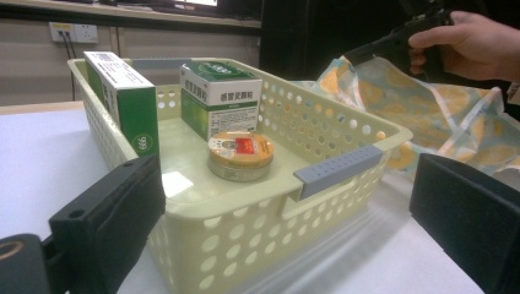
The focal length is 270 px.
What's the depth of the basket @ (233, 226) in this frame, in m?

The basket @ (233, 226) is at a depth of 0.133m.

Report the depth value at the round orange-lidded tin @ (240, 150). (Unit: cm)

Relative to the camera, the round orange-lidded tin @ (240, 150) sits at a depth of 27.5cm.

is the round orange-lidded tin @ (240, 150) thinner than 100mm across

Yes.

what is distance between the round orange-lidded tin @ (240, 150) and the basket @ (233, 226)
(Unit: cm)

The 3D distance between the round orange-lidded tin @ (240, 150) and the basket @ (233, 226) comes to 14.7cm.

